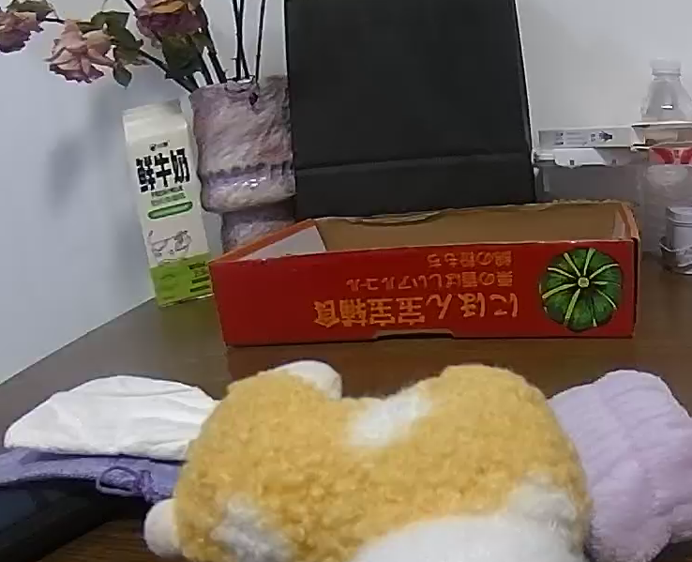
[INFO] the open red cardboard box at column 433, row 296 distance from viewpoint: 50.0 centimeters
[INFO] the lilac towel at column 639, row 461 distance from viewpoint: 21.1 centimeters
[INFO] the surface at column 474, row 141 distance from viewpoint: 69.7 centimeters
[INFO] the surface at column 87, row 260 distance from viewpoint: 102.4 centimeters
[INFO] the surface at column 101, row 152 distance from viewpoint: 97.5 centimeters
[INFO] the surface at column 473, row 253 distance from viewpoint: 48.2 centimeters
